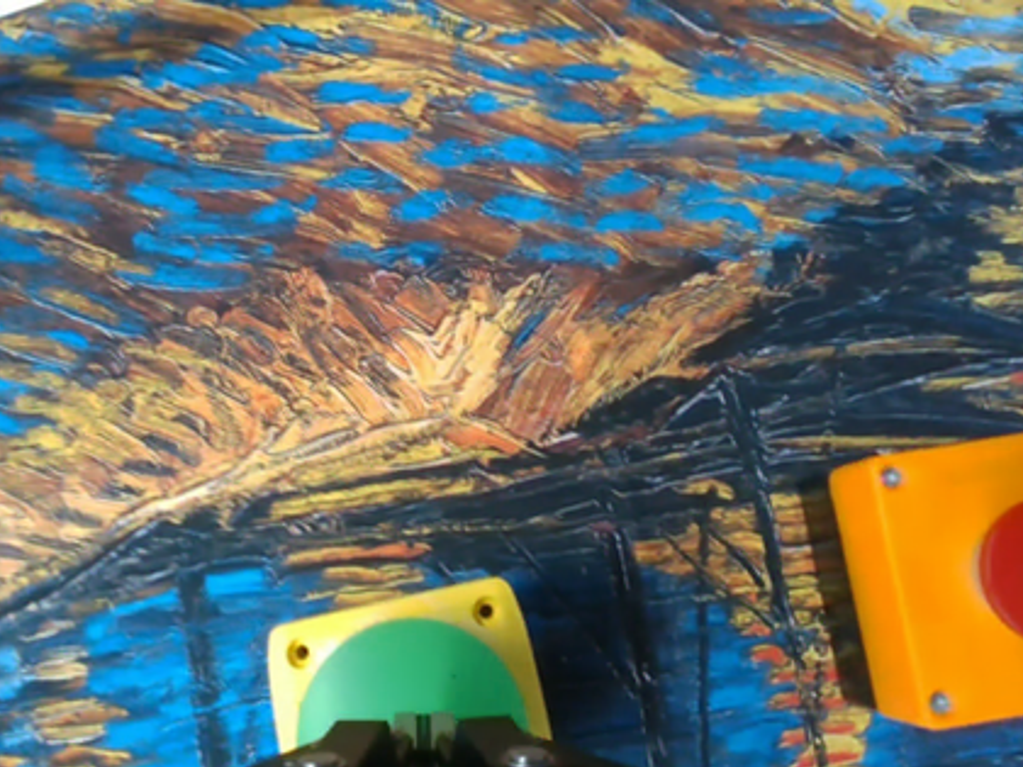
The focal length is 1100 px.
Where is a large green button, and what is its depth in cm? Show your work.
Position in the image: (395, 678)
Opposite edges: (268, 670), (531, 657)
Apparent size = √((531 − 268)² + (670 − 657)²) = 263 px
Real size ≈ 7.3 cm
Distance = focal length × real size / apparent size = 1100 × 7.3 / 263 = 30.5 cm
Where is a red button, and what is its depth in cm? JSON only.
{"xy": [1004, 580], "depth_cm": 29.0}
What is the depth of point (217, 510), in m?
0.375
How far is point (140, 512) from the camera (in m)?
0.375
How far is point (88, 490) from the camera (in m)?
0.376
